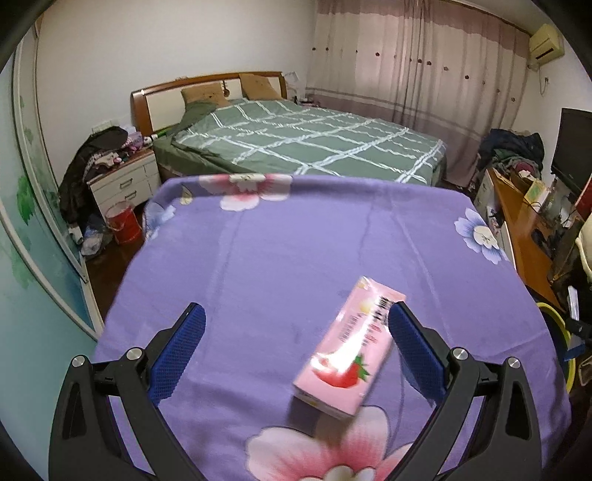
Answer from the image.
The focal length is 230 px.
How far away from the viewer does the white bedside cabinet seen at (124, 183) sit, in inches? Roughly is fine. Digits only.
51
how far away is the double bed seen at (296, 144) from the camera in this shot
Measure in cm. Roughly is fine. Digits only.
114
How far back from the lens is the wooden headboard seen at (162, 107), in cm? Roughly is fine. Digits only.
149
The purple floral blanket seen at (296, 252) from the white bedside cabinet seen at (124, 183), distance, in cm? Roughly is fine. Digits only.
167
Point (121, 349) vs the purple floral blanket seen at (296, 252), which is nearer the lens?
point (121, 349)
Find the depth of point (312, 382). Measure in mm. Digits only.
131
